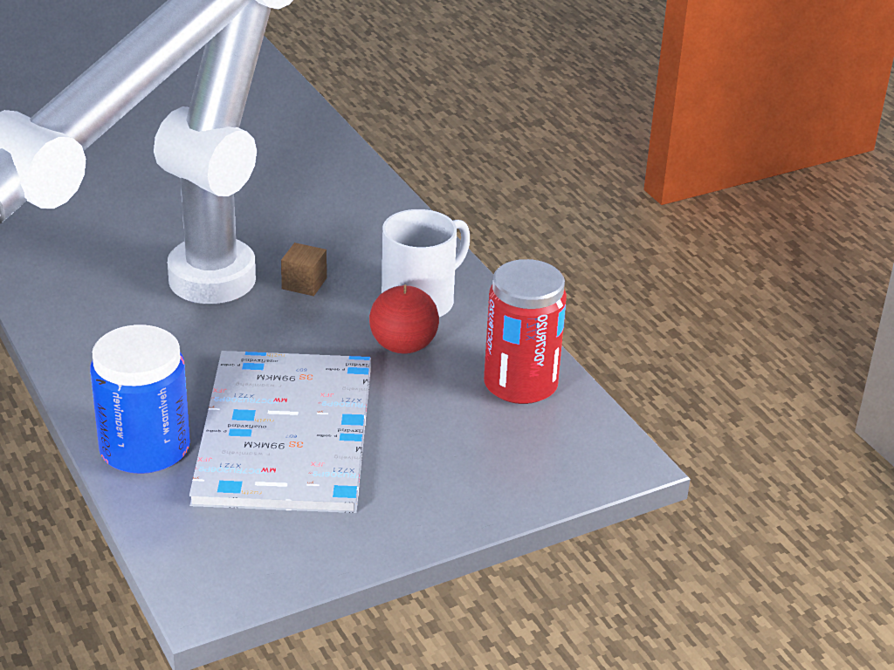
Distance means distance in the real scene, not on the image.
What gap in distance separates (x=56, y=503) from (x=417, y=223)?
120.2cm

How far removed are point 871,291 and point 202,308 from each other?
194.5 cm

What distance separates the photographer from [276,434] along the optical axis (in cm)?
167.4

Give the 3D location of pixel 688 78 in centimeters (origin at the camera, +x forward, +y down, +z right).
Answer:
(351.6, -54.0, 50.9)

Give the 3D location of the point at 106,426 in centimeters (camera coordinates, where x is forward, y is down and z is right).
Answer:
(160.9, 8.8, -32.8)

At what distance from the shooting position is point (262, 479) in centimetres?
161.8

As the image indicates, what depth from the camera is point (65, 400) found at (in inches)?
68.03

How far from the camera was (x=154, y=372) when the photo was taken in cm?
157.2

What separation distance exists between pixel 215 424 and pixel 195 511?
117 mm

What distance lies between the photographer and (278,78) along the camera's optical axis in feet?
7.64

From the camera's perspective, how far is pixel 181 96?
227.7cm

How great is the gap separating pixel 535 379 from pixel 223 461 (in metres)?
0.33

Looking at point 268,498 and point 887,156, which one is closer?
point 268,498

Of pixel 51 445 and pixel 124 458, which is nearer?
pixel 124 458

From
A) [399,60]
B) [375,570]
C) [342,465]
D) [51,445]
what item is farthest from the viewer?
[399,60]

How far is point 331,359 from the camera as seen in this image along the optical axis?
5.838 feet

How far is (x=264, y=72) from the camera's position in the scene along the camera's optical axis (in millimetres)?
2343
